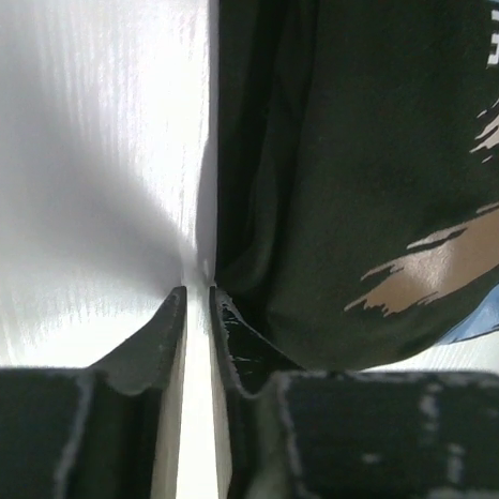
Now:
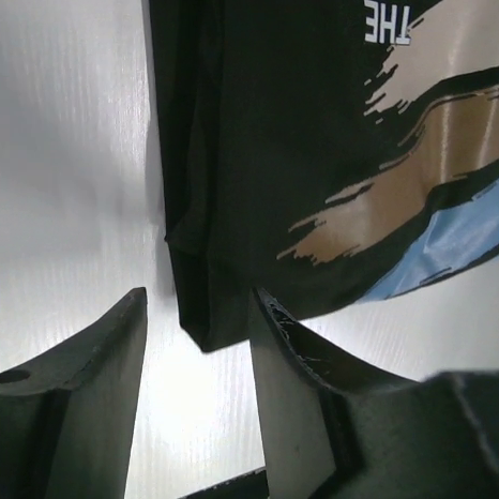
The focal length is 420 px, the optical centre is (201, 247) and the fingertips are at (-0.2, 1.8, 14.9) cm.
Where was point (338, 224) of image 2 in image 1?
[417, 270]
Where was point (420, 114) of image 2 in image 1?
out of view
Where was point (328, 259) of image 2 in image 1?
[400, 309]
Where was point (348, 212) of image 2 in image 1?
[430, 258]
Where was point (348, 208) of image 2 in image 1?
[431, 254]
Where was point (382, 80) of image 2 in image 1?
[498, 110]
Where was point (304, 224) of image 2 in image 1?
[379, 271]
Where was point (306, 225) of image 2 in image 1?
[381, 272]
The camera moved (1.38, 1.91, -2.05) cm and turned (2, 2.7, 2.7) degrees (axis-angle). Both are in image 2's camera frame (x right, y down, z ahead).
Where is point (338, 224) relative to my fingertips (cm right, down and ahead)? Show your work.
Match in image 1: (417, 270)
Lens distortion: small
Corrected for the turn = (417, 270) rotated by (-2, -2.7, -2.7) degrees = (394, 275)
Parallax in x = 394 - 338 = 56 px
Pixels from centre = 394 - 201 = 193 px
Depth = (focal length · move right - pixels from centre · move ahead) / parallax = (420 · 1.38 - 193 · (-2.05)) / 56 = (579.6 - (-395.65)) / 56 = 975.25 / 56 = 17.4 cm
Right of the camera = (x - centre x) · depth / focal length = (338 - 201) · 17.4 / 420 = 5.7 cm
Down from the camera = (y - centre y) · depth / focal length = (224 - 247) · 17.4 / 420 = -1.0 cm
From the fingertips = (right, down, depth) - fingertips = (5.7, -1.0, 17.4) - (-0.2, 1.8, 14.9) = (5.9, -2.8, 2.5) cm
Would closing now pinch that exact spot? no
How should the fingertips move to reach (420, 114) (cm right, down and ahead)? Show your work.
Match in image 1: out of view, so can't triangulate
Depth ≈ 16.3 cm
Right of the camera = (x - centre x) · depth / focal length = (420 - 201) · 16.3 / 420 = 8.5 cm
Down from the camera = (y - centre y) · depth / focal length = (114 - 247) · 16.3 / 420 = -5.2 cm
From the fingertips = (right, down, depth) - fingertips = (8.5, -5.2, 16.3) - (-0.2, 1.8, 14.9) = (8.7, -7.0, 1.4) cm
Would closing now pinch that exact spot? no
